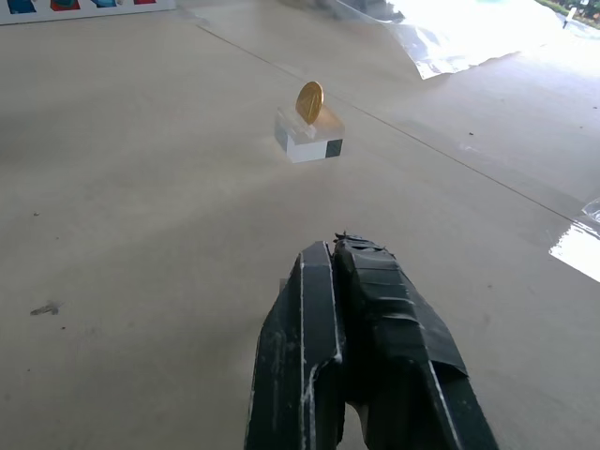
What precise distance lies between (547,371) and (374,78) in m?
0.23

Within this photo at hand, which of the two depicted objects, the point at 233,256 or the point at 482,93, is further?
the point at 482,93

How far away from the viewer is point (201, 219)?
0.16 meters

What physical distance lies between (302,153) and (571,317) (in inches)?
5.34

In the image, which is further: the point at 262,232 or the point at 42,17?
the point at 42,17

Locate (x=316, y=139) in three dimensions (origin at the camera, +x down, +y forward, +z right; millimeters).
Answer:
(-46, 198, 11)

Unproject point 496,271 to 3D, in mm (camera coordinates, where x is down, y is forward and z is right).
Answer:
(18, 150, 82)

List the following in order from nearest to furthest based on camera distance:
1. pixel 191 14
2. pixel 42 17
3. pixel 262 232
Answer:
pixel 262 232, pixel 42 17, pixel 191 14

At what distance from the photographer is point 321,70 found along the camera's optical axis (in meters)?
0.29

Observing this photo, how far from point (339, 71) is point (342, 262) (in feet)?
0.81

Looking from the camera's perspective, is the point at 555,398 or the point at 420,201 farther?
the point at 420,201

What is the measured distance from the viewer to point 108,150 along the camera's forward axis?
0.624ft

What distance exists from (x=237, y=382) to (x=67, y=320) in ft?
0.20

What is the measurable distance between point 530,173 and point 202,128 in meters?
0.19

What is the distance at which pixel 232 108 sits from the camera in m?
0.23

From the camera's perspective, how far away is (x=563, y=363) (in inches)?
4.80

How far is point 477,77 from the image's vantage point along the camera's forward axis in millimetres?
305

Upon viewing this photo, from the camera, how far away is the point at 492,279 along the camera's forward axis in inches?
5.77

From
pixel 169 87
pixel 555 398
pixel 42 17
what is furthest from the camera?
pixel 42 17

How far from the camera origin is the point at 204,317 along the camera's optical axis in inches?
4.91

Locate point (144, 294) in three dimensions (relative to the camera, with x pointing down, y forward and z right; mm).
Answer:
(24, 130, -53)

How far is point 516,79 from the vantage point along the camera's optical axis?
31.0 centimetres

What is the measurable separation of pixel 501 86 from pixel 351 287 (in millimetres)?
300
